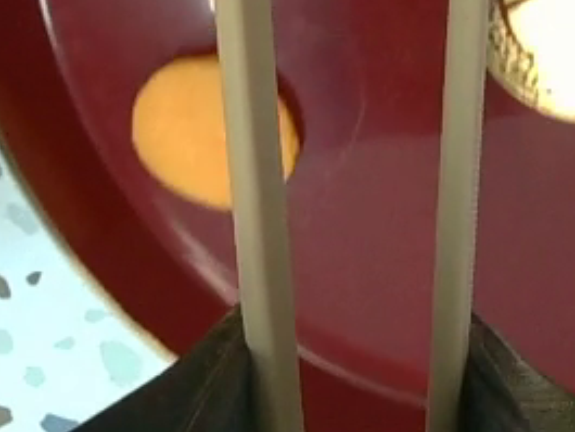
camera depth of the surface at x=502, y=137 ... 219 mm.
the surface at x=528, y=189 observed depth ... 224 mm.
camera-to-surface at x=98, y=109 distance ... 232 mm.
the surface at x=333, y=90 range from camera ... 218 mm.
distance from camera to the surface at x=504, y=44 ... 204 mm.
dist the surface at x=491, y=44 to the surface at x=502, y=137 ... 27 mm.
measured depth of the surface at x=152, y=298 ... 242 mm.
